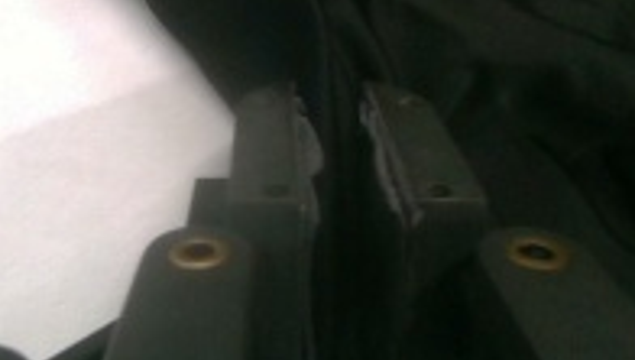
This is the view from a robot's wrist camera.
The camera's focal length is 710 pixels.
Along the camera's viewing axis, the spot at (283, 319) is 75 millimetres out.
A string stretched from the spot at (426, 72) to the spot at (63, 69) would measure 58 millimetres.
From the viewpoint of this photo, the spot at (393, 111) is 93 millimetres away.
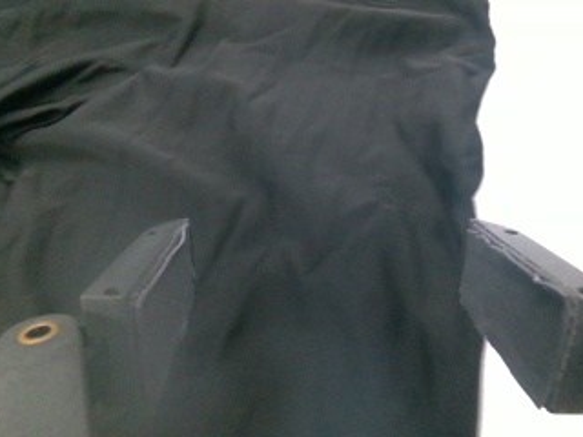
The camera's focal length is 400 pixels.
Along the camera's viewing axis, the spot at (516, 146) is 173 millimetres out.
A string stretched from the spot at (97, 233) to the spot at (308, 314) would measure 88 millimetres.
From the viewpoint of this photo, the spot at (79, 177) is 168 millimetres away.
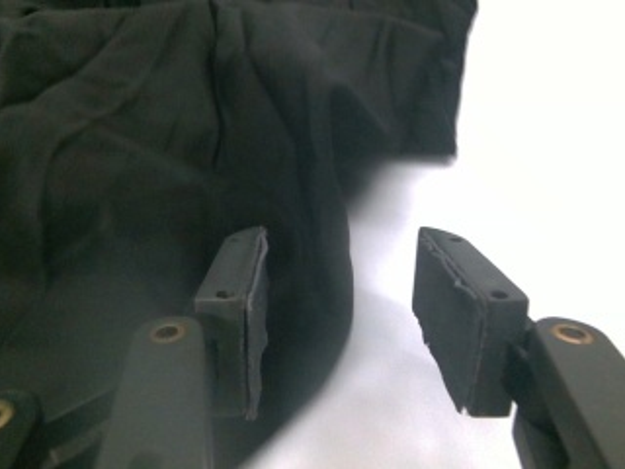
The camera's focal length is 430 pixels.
Along the camera's viewing axis, the spot at (422, 139) is 163 millimetres out.
A string stretched from the spot at (372, 210) to the spot at (213, 282) would measure 84 millimetres.
From the viewpoint of this photo, the spot at (432, 116) is 162 millimetres away.
